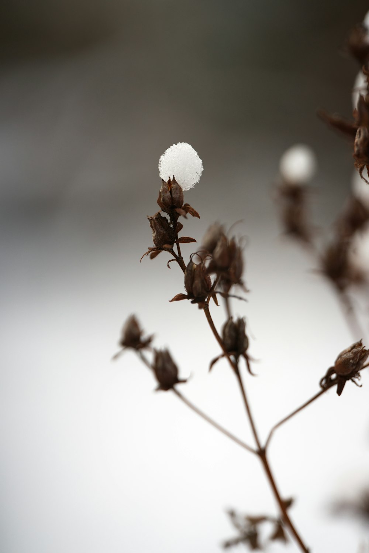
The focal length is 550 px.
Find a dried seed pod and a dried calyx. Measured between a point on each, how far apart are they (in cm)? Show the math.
Dried seed pod: pixel (227, 262), depth: about 10.4 cm
Dried calyx: pixel (234, 341), depth: about 10.2 cm
Gap across the image: about 1.5 cm
Depth gap = 10.4 - 10.2 = 0.2 cm
Straight-line distance = sqrt(gap across the image^2 + depth gap^2) = sqrt(1.5^2 + 0.2^2) = 1.5 cm
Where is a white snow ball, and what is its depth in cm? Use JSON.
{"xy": [181, 164], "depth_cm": 9.9}
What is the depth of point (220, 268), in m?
0.10
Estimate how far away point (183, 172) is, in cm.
9.9
